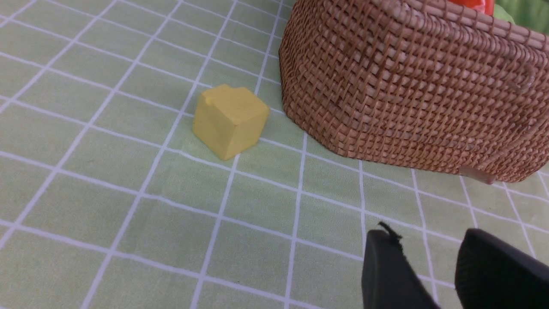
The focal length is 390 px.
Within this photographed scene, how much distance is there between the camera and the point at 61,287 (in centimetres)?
18.3

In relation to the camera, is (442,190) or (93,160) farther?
(442,190)

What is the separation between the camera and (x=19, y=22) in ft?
0.97

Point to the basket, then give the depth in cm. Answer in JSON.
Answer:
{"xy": [411, 85], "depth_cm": 26.2}

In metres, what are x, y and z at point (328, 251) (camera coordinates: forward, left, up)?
(0.244, -0.033, -0.058)

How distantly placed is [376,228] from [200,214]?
0.401 feet

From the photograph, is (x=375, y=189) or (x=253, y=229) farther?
(x=375, y=189)

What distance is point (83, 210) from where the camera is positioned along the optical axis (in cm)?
21.1

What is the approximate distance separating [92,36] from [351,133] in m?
0.22

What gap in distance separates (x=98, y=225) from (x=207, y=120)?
9.4 centimetres

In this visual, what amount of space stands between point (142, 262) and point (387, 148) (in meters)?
0.20

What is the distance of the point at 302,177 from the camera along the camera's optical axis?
0.923 ft

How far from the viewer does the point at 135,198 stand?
0.743 feet

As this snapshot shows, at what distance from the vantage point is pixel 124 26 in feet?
1.10

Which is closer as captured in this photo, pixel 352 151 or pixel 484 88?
pixel 484 88

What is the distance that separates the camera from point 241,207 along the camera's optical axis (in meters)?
0.25

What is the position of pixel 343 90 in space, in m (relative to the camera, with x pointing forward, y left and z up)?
(0.277, -0.048, 0.049)

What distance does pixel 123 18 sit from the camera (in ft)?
1.12
